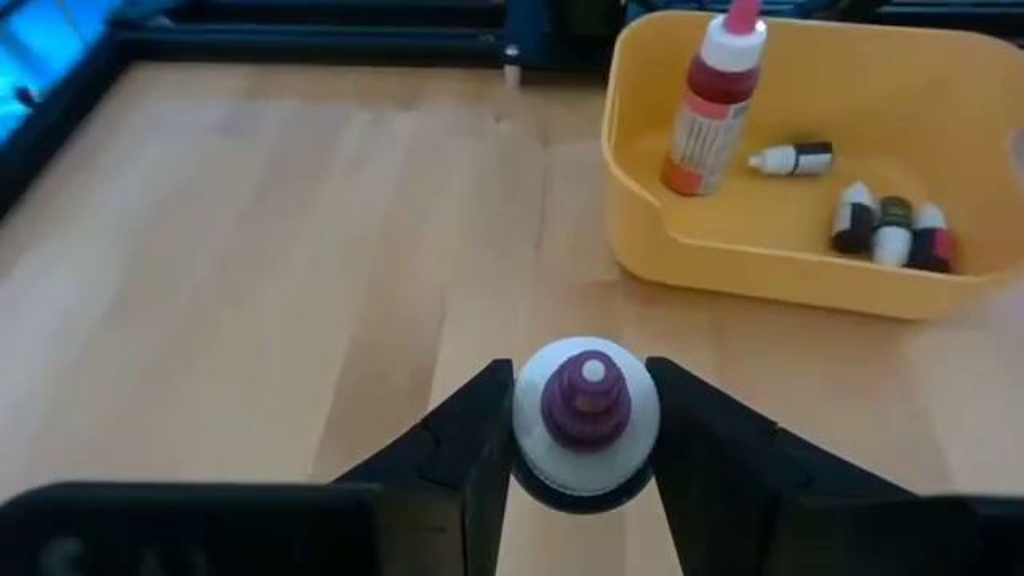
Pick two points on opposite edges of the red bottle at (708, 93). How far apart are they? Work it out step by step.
True size ≈ 3.2 cm
Edge pixels: (687, 86), (747, 106)
Size in the image = √((747 - 687)² + (106 - 86)²) = 63 px
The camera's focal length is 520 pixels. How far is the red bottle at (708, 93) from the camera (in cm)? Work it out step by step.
Depth = focal length · true size / size in the image = 520 · 3.2 / 63 = 26.4 cm
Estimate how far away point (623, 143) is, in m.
0.323
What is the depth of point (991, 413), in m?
0.239
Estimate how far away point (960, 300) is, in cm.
23.5
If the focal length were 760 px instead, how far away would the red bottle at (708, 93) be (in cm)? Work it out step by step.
Depth = focal length · true size / size in the image = 760 · 3.2 / 63 = 38.6 cm
